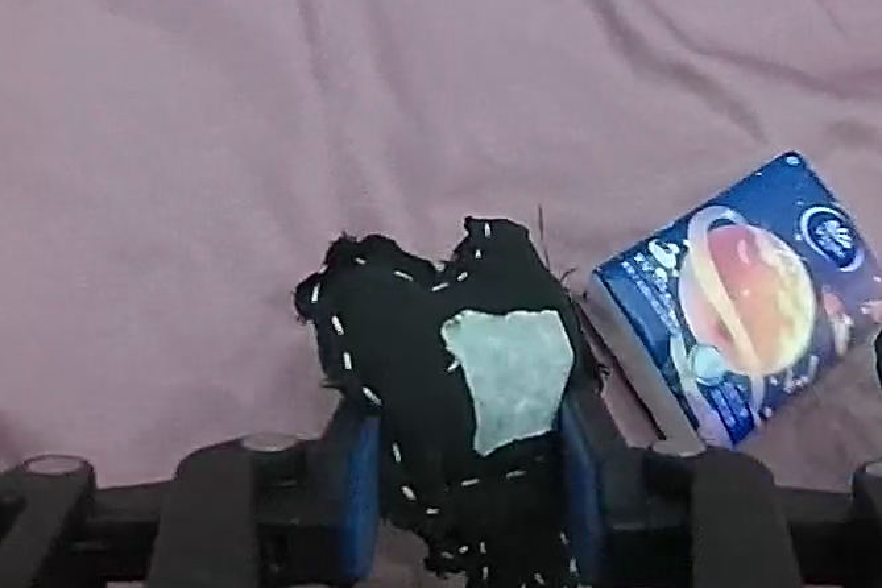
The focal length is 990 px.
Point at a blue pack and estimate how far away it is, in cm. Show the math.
Position in the image: (746, 299)
Endpoints: (689, 214), (798, 393)
Apparent size = sqrt((798 - 689)**2 + (393 - 214)**2) = 210 px
True size ~ 5.1 cm
Distance = focal length * true size / apparent size = 990 * 5.1 / 210 = 24.0 cm
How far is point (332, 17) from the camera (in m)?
0.253
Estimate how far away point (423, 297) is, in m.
0.142
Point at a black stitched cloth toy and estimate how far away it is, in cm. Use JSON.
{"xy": [460, 359], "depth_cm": 13.8}
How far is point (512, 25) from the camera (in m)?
0.268
